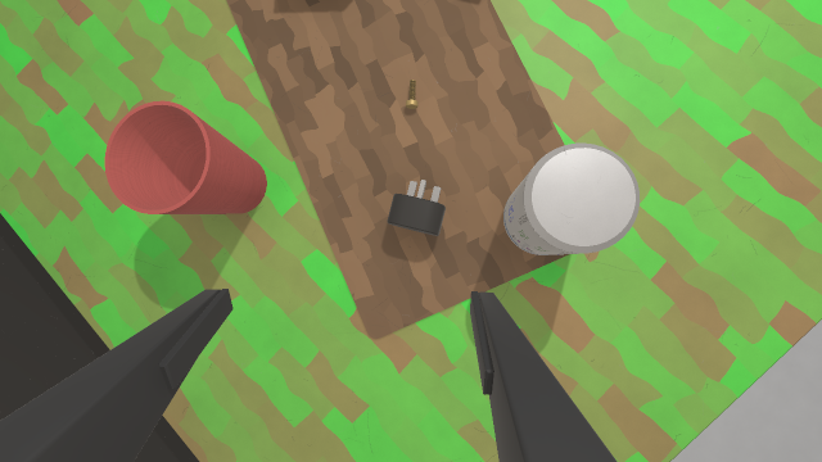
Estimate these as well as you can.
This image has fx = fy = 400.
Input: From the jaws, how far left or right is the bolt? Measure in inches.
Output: right: 0.3in
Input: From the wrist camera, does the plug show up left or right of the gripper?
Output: right
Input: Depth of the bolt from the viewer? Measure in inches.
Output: 14.4in
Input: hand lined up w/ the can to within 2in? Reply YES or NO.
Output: NO
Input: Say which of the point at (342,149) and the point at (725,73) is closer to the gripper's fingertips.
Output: the point at (342,149)
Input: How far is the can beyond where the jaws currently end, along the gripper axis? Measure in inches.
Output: 5.0in
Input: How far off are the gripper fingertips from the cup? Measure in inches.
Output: 12.2in
